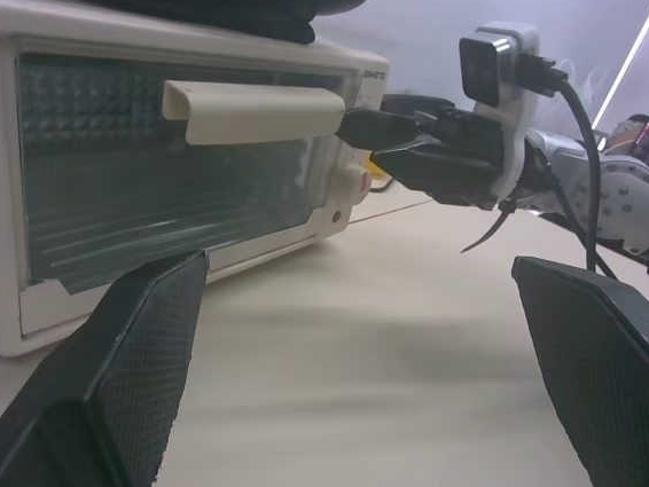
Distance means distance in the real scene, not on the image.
Kindly provide the distance between the point at <128, 287> and the point at <492, 172>.
254 millimeters

From where this photo was taken, how far away is the point at <588, 339>?
73 millimeters

I'd like the distance from the camera to the point at <334, 186>.
394 millimeters

Tell me how far into the scene the point at <494, 40> sits, measured from the camera.
250 millimeters

Depth-wise, which is further back, the point at <75, 337> or the point at <492, 172>?
the point at <492, 172>

Of the two, the point at <128, 287> and the point at <240, 256>, which one is farther back?
the point at <240, 256>

I'd like to know the distance between the point at <494, 40> and the point at <334, 186>.
180 millimeters

